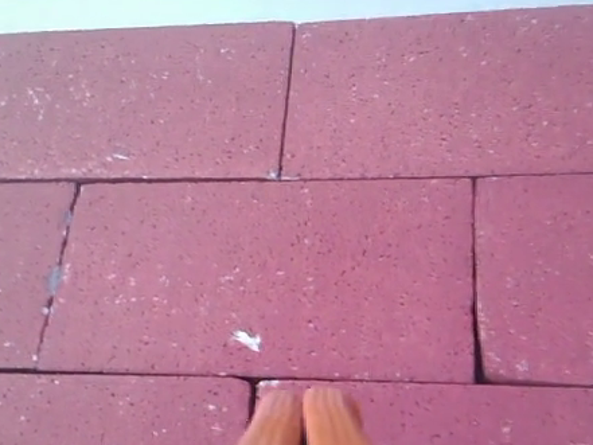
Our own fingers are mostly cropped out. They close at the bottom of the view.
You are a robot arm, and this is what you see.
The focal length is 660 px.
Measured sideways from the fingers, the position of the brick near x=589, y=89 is 16.4 centimeters to the right.
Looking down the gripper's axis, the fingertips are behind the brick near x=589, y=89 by 28.9 centimeters.
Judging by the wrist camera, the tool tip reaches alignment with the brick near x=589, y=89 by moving up.
